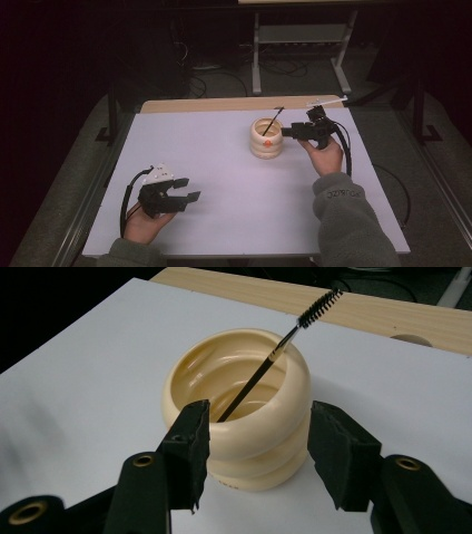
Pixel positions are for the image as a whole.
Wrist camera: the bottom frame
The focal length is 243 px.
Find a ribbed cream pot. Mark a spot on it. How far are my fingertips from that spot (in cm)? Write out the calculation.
Where the fingertips would meet: pixel (254, 414), depth ≈ 11.2 cm
Ribbed cream pot: pixel (245, 427), depth ≈ 13.9 cm
Ahead = object depth - fingertip depth = 13.9 - 11.2 = 2.7 cm
Right of the fingertips ≈ -0.3 cm
Down from the fingertips ≈ 0.9 cm
Straight-line distance = sqrt(ahead^2 + right^2 + down^2) = sqrt(2.7^2 + (-0.3)^2 + 0.9^2) = 2.9 cm
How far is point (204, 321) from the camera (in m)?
0.365
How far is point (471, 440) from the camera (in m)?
0.188
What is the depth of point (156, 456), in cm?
6.9
